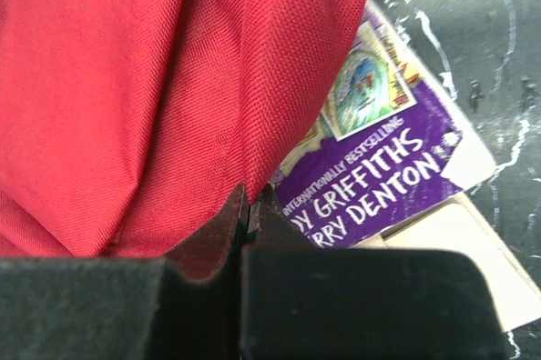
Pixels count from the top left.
<question>If you cut the picture in two and binned the half with the purple book located at (392, 153), which half, left or right, did you bin?</question>
<answer>right</answer>
<question>Would tapping the bag located at (117, 53) from the left move it closer to the middle of the image?</question>
<answer>yes</answer>
<question>Sweeping sideways from the photo's centre, which direction gets you to the edge without ever passing the purple book located at (392, 153), left or right?</question>
<answer>left</answer>
<question>From which side should air be blown at the bag located at (117, 53) to move it toward the photo's middle, right or left?</question>
<answer>left</answer>
